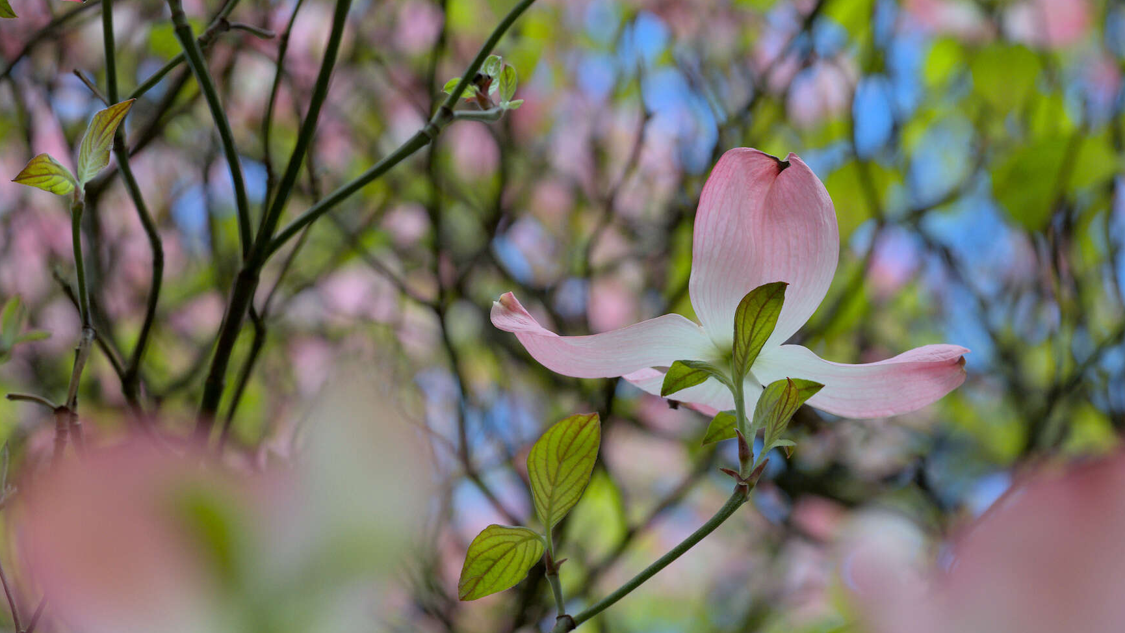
How long is the pink petal at (602, 346), as best you can tell? Measure in metres. No need to be exact. Answer in JSON.
Answer: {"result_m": 0.04}
Please tell me how long the pale green leaf pair at (551, 505) is. Measure in metres. No need to be exact. Answer in JSON.
Answer: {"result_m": 0.04}
